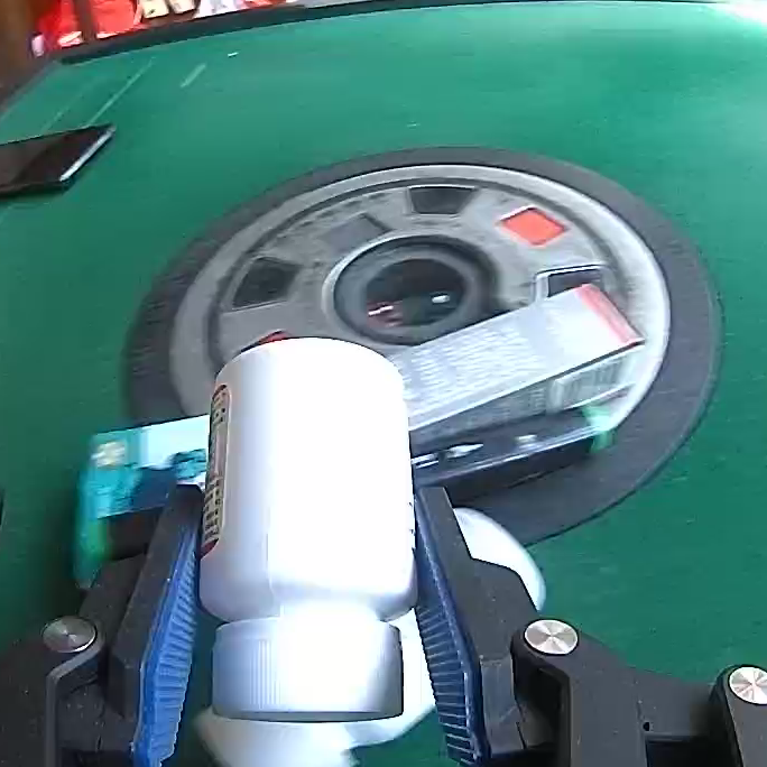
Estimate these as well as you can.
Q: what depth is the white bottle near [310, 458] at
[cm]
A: 10.4
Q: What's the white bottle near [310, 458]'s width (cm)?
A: 3.3
